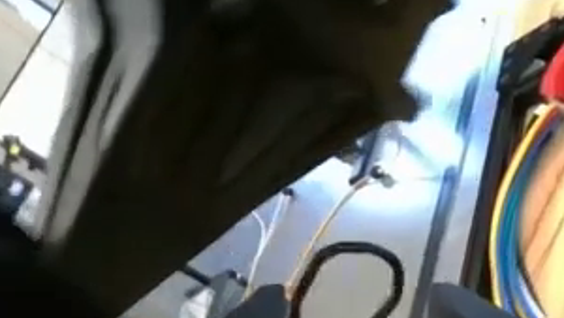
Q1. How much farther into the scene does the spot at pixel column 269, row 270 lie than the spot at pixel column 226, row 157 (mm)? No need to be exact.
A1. About 2967mm

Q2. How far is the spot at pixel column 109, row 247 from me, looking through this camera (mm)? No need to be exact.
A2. About 109mm

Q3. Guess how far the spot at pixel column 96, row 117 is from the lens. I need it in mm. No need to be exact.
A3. About 106mm

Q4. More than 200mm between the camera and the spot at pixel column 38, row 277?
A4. No

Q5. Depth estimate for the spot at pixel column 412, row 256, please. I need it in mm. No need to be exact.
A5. About 2092mm

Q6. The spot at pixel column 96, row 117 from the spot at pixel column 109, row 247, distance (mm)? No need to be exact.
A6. About 23mm

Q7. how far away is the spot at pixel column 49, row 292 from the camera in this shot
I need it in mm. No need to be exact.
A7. About 107mm

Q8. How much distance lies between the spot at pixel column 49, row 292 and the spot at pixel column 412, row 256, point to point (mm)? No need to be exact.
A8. About 2071mm

